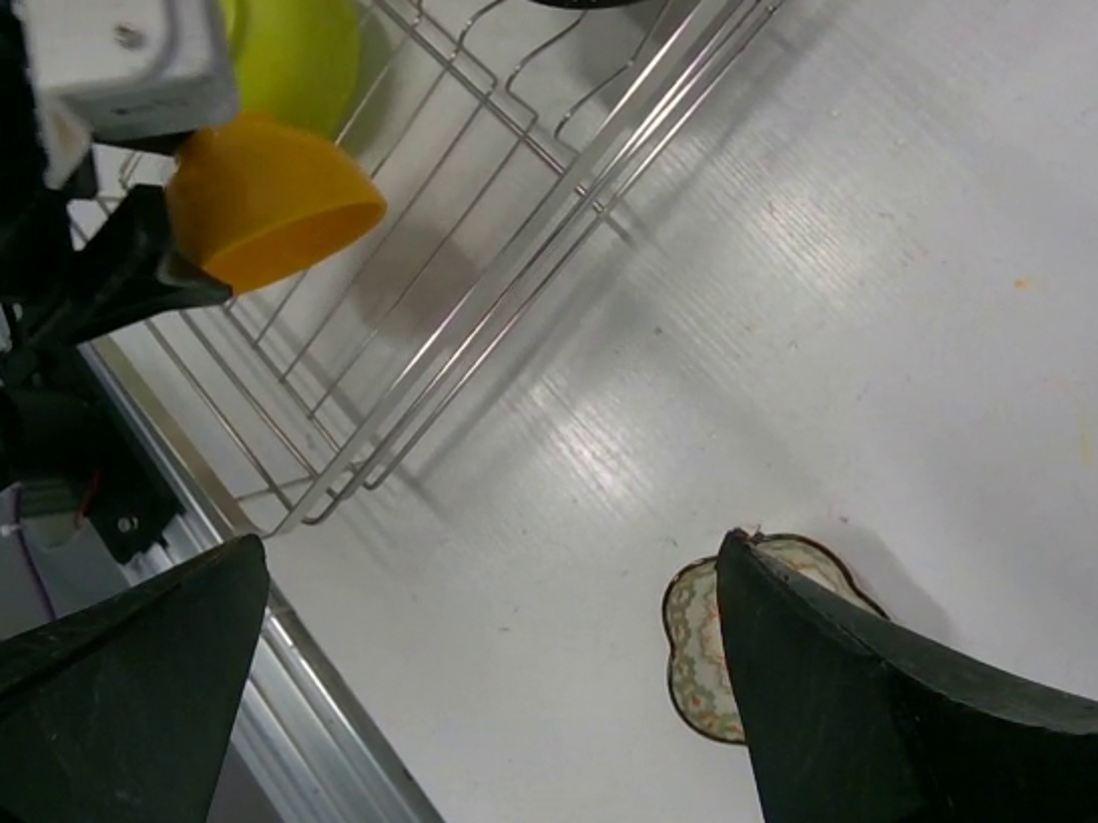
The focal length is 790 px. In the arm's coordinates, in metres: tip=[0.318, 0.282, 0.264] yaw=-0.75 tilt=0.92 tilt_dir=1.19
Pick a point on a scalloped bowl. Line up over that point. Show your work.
Scalloped bowl: at (697, 663)
Going straight down, the gripper lands at: (737, 480)
Gap right in the picture ≈ -0.014 m
Gap up in the picture ≈ -0.084 m
Picture right, in the arm's axes = (cos(yaw), sin(yaw)) = (cos(-0.75), sin(-0.75)) = (0.732, -0.682)
Picture up, in the arm's axes = (-sin(yaw), cos(yaw)) = (0.682, 0.732)
Move = gap right · picture right + gap up · picture up = -0.014 · (0.732, -0.682) + (-0.084) · (0.682, 0.732) = (-0.068, -0.052) m
Goal = tip + move = (0.318, 0.282) + (-0.068, -0.052) = (0.250, 0.230) m
Distance to move = √((-0.068)² + (-0.052)²) = 0.086 m
Lined up before moving (within 0.02 m)? 0.086 ≥ 0.02, so no
